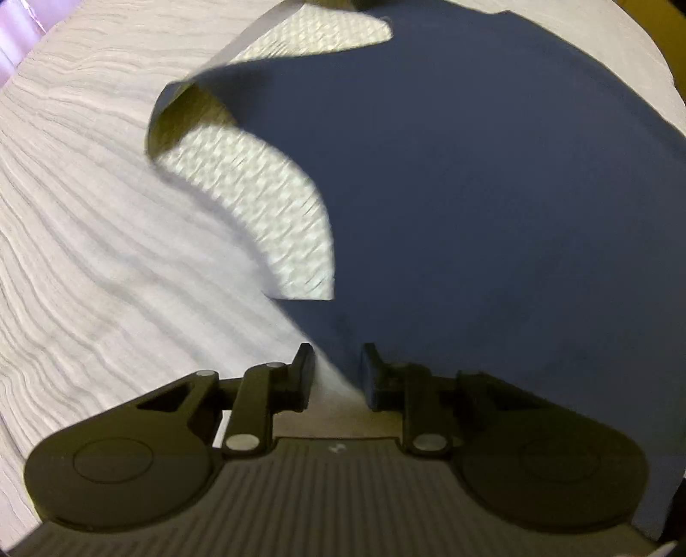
How far from the camera would you say point x=458, y=309 is, in m? Tell me briefly.
Answer:
Estimated at 0.158 meters.
What's the distance to the vest seen at x=493, y=205 from the camera position, in m? Tell me briefly.
Answer:
I'd say 0.165 meters.
dist the vest seen at x=493, y=205 to point x=117, y=487, in m? Tell me briefly.
Answer:
Looks like 0.195 meters.
What's the depth of point x=494, y=277 in this frame, in m? Tell me briefly.
Answer:
Roughly 0.159 meters from the viewpoint.
